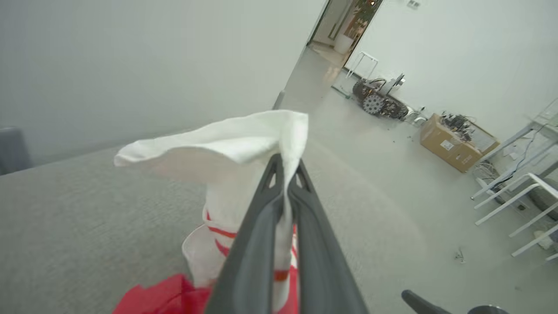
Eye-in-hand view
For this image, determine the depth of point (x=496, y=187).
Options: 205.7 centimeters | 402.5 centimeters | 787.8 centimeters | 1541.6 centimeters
205.7 centimeters
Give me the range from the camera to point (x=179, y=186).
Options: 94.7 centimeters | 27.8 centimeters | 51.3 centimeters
27.8 centimeters
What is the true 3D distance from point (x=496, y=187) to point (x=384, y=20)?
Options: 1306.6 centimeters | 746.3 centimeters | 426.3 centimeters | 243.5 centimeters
243.5 centimeters
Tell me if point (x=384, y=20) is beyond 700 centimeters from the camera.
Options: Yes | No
No
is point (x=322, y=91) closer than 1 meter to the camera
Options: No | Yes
No
